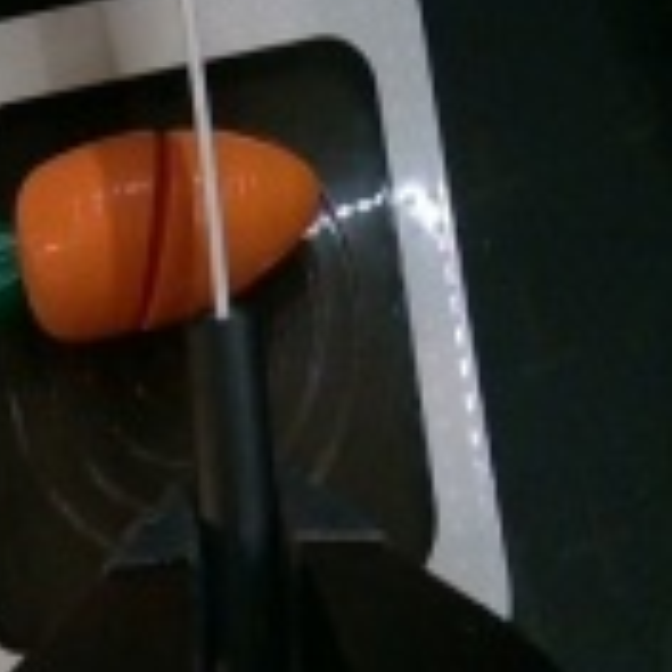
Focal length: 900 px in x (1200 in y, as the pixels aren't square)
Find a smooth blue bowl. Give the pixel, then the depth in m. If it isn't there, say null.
null
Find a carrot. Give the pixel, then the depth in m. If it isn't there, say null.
column 173, row 219, 0.20 metres
